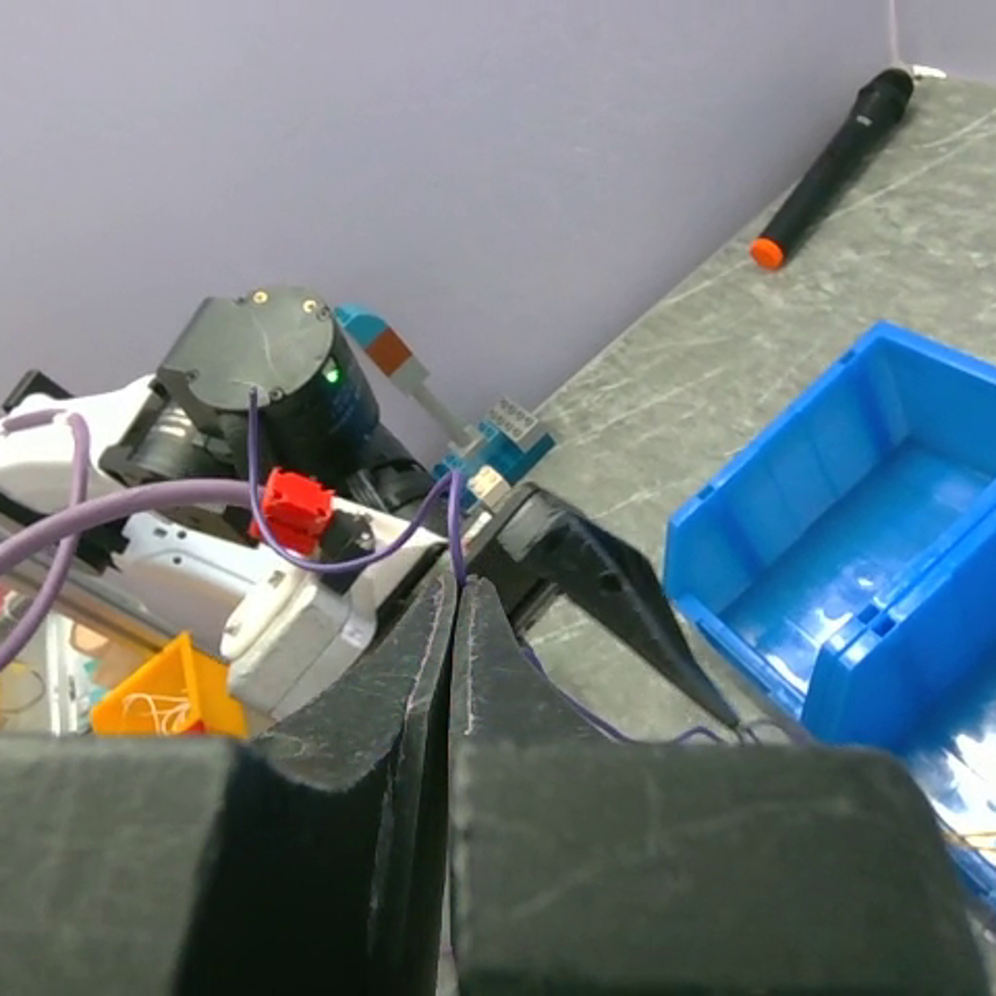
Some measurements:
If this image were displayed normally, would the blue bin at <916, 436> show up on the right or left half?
right
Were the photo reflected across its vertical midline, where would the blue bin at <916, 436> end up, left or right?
left
